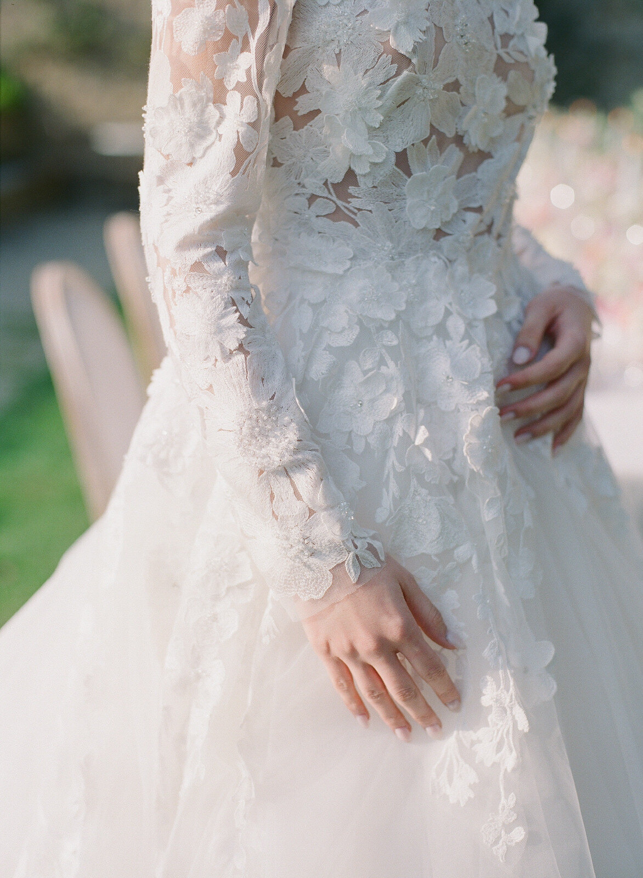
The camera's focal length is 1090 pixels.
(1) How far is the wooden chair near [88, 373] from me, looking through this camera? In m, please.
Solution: about 1.62 metres
